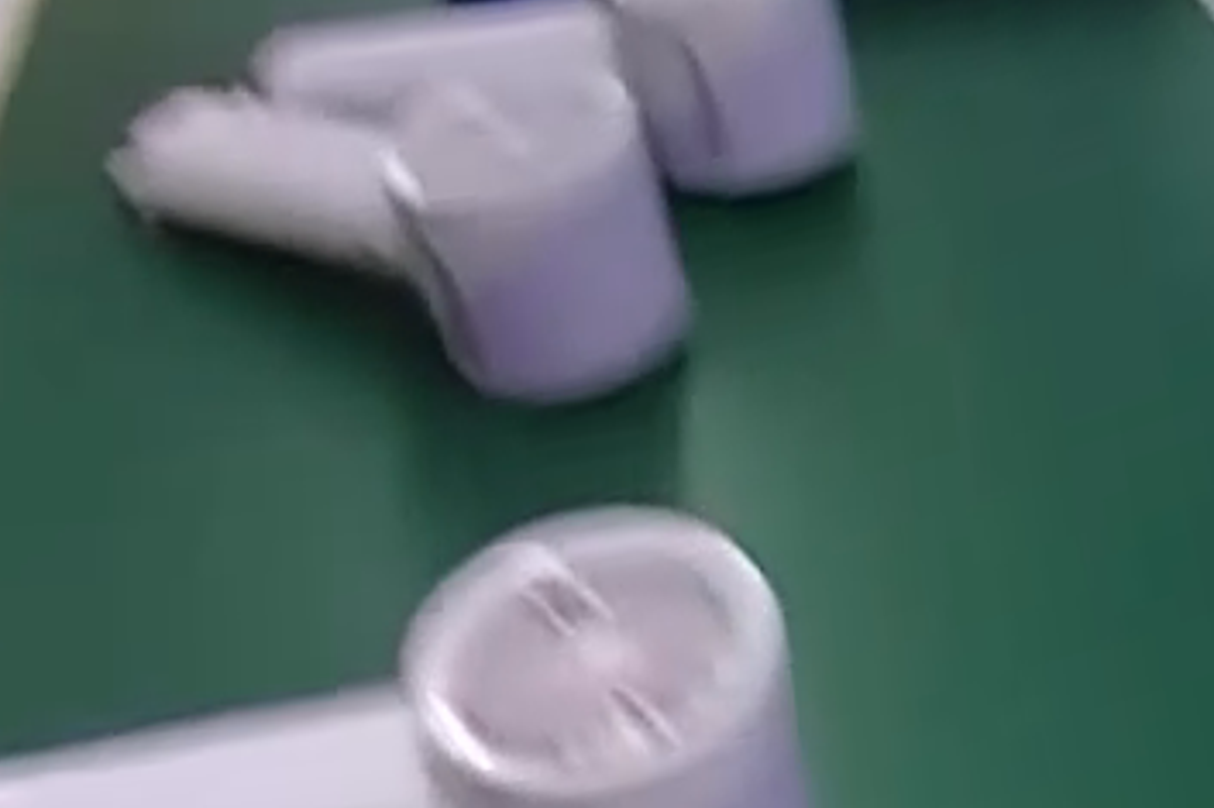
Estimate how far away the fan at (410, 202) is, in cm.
57.9
